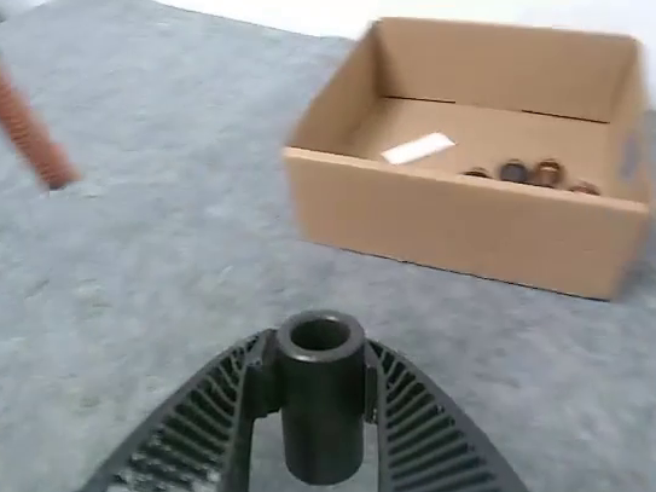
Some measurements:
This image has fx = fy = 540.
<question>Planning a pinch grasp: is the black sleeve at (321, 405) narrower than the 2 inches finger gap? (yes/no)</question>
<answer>Yes.</answer>
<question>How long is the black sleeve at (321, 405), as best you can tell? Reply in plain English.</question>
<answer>1.7 inches end to end.</answer>
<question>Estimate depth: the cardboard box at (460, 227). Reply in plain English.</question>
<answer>I'd estimate 11.6 inches.</answer>
